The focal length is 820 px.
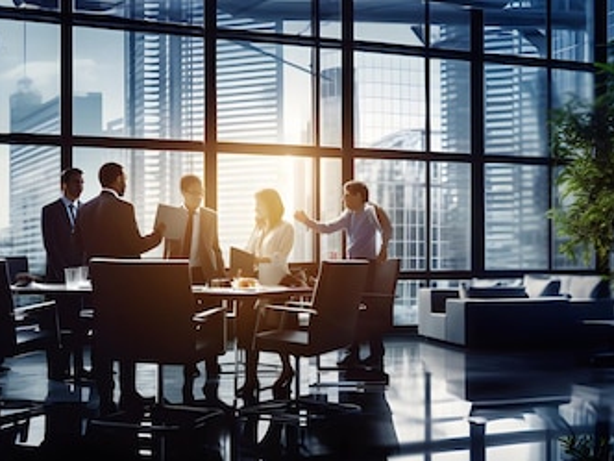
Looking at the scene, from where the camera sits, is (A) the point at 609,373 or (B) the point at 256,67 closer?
(A) the point at 609,373

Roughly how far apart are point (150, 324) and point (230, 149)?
5166mm

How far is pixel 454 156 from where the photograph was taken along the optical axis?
10025 mm

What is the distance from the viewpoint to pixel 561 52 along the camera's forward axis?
10.7 m

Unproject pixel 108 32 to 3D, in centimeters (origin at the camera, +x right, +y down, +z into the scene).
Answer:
(-211, -210, 851)

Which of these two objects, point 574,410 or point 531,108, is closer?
point 574,410

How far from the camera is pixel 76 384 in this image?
18.9 ft

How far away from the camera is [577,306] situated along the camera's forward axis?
8.53 metres

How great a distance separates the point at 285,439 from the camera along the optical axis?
13.8 ft

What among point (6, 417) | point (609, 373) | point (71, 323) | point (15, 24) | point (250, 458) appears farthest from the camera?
point (15, 24)

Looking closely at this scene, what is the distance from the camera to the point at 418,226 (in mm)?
9908

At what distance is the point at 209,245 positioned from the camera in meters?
5.77

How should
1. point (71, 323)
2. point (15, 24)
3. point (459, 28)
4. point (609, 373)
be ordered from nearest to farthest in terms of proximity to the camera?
1. point (71, 323)
2. point (609, 373)
3. point (15, 24)
4. point (459, 28)

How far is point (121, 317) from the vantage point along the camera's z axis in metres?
4.04

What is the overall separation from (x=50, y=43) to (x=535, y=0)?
6037 millimetres

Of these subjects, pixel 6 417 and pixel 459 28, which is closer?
pixel 6 417

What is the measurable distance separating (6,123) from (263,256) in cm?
357

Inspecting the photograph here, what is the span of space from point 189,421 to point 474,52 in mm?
6994

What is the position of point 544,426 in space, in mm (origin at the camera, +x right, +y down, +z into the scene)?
(1302, 1079, 4588)

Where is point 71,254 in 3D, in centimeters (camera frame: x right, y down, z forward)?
(-168, 17, 570)

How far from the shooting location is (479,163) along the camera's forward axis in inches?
401

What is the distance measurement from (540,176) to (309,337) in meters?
6.95

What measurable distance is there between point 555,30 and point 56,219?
289 inches
